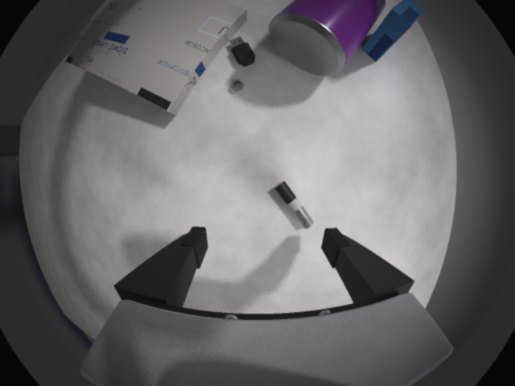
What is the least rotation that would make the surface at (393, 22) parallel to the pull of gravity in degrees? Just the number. 0
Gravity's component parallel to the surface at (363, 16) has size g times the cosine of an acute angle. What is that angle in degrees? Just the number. 45
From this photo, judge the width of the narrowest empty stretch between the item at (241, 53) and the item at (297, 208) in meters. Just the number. 0.111
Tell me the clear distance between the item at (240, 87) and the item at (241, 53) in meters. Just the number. 0.015
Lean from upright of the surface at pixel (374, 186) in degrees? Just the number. 90
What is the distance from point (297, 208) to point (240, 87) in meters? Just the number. 0.115
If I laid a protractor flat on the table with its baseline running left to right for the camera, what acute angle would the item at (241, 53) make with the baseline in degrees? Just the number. 67
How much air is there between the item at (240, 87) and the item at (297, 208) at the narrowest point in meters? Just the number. 0.089
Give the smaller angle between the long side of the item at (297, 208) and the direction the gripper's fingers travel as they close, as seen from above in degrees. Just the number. 51
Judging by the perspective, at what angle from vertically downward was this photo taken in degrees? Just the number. 11
